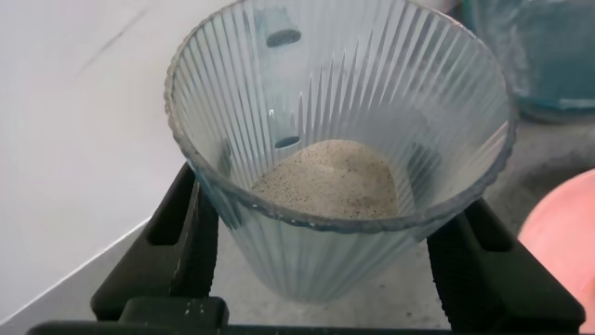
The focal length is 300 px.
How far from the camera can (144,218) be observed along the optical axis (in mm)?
502

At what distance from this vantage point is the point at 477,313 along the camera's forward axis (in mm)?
74

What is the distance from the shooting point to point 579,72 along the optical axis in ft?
0.836

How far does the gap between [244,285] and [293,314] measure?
0.250 ft

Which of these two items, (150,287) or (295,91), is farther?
(295,91)

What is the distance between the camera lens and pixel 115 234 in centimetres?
51.2

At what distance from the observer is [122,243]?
52.6cm

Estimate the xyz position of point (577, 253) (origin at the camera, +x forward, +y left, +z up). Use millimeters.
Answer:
(204, -196, -60)

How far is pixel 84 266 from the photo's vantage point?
0.560 metres

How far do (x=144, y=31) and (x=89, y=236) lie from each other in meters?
0.384

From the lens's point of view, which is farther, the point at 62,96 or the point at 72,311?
the point at 72,311

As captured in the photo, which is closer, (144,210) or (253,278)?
(253,278)

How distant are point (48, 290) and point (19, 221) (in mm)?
261

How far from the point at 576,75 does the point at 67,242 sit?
27.10 inches

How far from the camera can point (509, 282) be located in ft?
0.224

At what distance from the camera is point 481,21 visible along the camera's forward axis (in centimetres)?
25.1

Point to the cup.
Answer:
(339, 159)

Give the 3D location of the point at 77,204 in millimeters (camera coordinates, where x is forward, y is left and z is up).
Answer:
(429, 309, -55)
